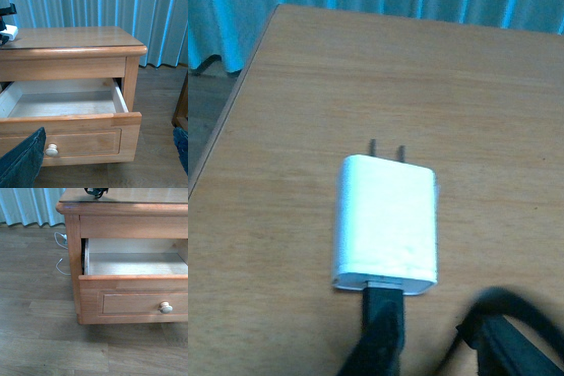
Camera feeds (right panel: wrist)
Find the true width of the charger seen at (383,227). Maybe 4.1 cm.
Let me know the depth of the charger seen at (383,227). The camera is 15.7 cm from the charger seen at (383,227).
